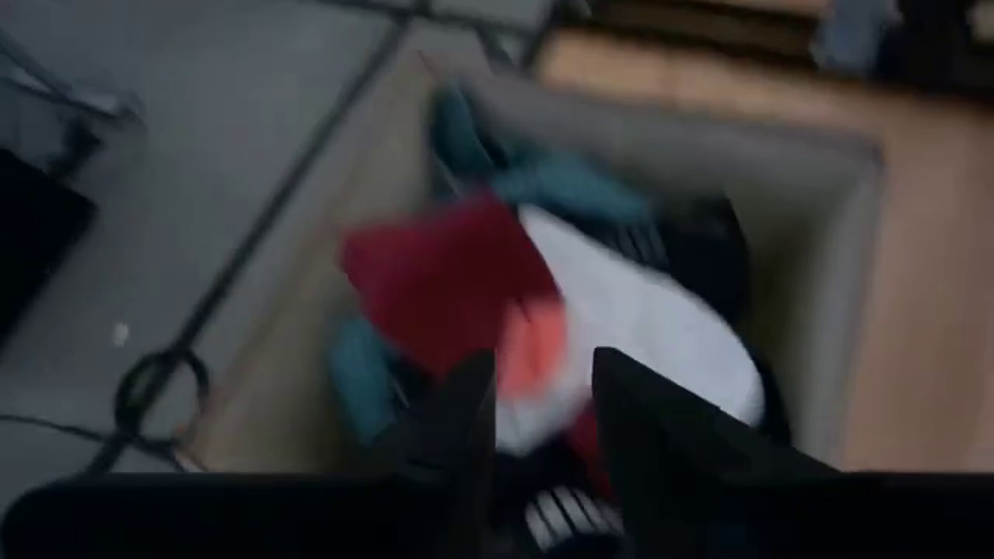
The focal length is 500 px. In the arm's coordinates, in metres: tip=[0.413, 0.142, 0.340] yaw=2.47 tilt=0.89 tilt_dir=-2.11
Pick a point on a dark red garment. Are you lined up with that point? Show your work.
Dark red garment: at (440, 269)
Going straight down, the gripper lands at: (574, 477)
Offset right in the picture: about -0.053 m
Offset up in the picture: about 0.082 m
Picture right, in the arm's axes = (cos(yaw), sin(yaw)) = (cos(2.47), sin(2.47)) = (-0.783, 0.622)
Picture up, in the arm's axes = (-sin(yaw), cos(yaw)) = (-0.622, -0.783)
Move = offset right * picture right + offset up * picture up = -0.053 * (-0.783, 0.622) + 0.082 * (-0.622, -0.783) = (-0.010, -0.097) m
Target = tip + move = (0.413, 0.142) + (-0.010, -0.097) = (0.403, 0.045) m
Distance to move = sqrt((-0.010)^2 + (-0.097)^2) = 0.098 m
Lined up (within 0.02 m)? 0.098 >= 0.02, so no
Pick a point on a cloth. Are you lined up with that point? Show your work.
Cloth: at (632, 311)
Going straight down, the gripper lands at: (574, 477)
Offset right in the picture: about 0.033 m
Offset up in the picture: about 0.072 m
Picture right, in the arm's axes = (cos(yaw), sin(yaw)) = (cos(2.47), sin(2.47)) = (-0.783, 0.622)
Picture up, in the arm's axes = (-sin(yaw), cos(yaw)) = (-0.622, -0.783)
Move = offset right * picture right + offset up * picture up = 0.033 * (-0.783, 0.622) + 0.072 * (-0.622, -0.783) = (-0.071, -0.036) m
Target = tip + move = (0.413, 0.142) + (-0.071, -0.036) = (0.342, 0.106) m
Distance to move = sqrt((-0.071)^2 + (-0.036)^2) = 0.080 m
Lined up (within 0.02 m)? 0.080 >= 0.02, so no
